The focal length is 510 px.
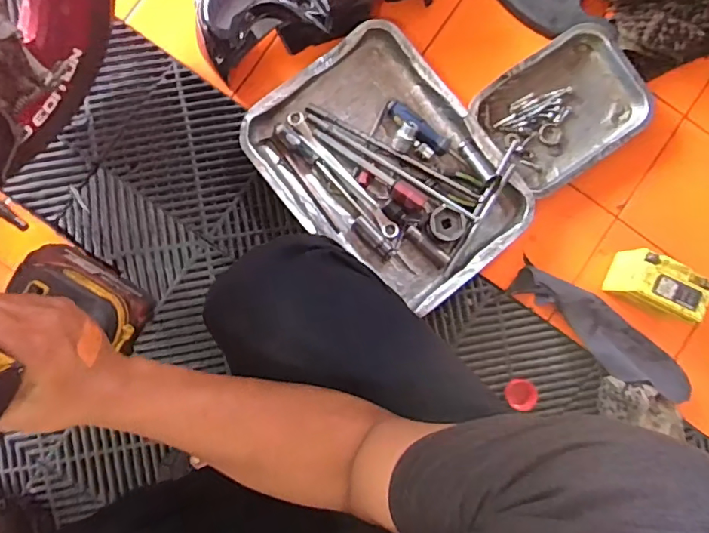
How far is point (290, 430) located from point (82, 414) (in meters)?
0.14

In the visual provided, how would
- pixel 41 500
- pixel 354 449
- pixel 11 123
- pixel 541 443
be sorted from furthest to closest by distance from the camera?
pixel 41 500 → pixel 11 123 → pixel 354 449 → pixel 541 443

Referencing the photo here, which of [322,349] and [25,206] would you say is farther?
[25,206]

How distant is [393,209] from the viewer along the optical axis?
0.76m

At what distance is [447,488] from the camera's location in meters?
0.30

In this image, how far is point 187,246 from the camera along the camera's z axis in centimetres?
76.1

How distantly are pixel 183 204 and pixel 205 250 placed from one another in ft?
0.26

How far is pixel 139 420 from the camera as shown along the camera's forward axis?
357 millimetres

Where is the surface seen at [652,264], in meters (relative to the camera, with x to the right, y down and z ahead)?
(0.420, -0.003, 0.720)

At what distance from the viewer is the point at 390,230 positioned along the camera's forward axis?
2.541 ft

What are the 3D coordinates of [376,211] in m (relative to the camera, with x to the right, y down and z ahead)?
(0.034, -0.084, 0.768)

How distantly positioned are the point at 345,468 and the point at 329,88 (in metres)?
0.59

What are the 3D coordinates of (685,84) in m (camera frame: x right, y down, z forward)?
(0.586, -0.322, 0.903)

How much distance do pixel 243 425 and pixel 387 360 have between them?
0.13 m

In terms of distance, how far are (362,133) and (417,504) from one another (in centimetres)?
57.8

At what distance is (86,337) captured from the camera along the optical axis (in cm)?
34.8

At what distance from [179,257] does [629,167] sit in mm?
785

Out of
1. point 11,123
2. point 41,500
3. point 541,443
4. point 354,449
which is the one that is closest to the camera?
point 541,443

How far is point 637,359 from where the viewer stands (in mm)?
786

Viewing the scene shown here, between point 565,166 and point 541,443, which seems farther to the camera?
point 565,166

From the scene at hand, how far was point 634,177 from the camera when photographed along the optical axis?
0.87 metres

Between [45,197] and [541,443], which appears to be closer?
[541,443]

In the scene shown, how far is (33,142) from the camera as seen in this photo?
2.209ft
